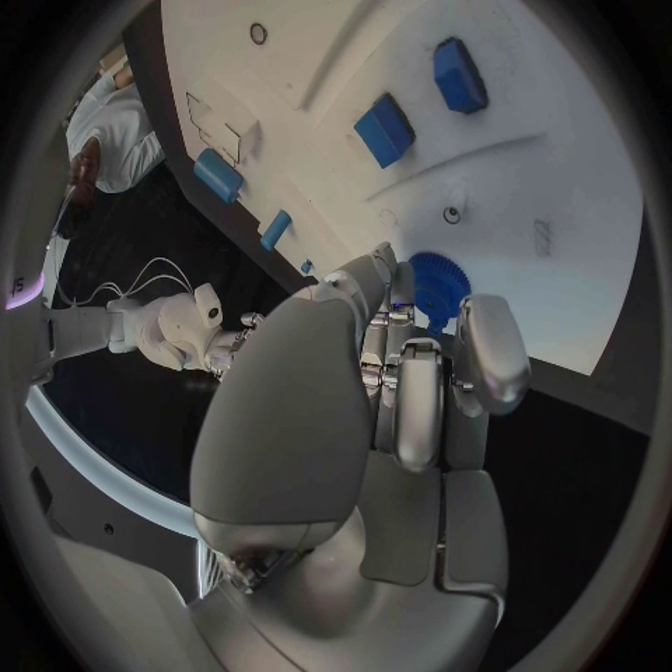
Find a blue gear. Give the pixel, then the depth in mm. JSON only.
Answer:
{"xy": [437, 287], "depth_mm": 132}

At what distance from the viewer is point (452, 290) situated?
0.422 feet

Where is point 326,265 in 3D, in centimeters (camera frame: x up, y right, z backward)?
(7.4, -1.5, -24.1)

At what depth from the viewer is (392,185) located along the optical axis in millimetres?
95

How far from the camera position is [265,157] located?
0.14 meters

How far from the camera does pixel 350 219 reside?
0.15 m

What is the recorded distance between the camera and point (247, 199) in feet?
0.74

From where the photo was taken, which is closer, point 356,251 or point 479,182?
point 479,182

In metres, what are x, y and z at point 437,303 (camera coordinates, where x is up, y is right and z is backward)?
(0.021, 0.080, -0.140)

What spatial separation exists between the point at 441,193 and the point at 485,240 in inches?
1.36

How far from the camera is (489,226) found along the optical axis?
0.260 ft

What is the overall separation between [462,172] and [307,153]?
10.7cm

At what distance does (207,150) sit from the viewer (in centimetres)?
15.1

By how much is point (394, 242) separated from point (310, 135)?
0.303 ft

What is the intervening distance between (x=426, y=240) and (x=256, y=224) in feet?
0.94

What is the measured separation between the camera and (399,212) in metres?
0.12

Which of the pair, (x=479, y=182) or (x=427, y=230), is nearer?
(x=479, y=182)

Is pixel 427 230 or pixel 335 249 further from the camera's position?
pixel 335 249
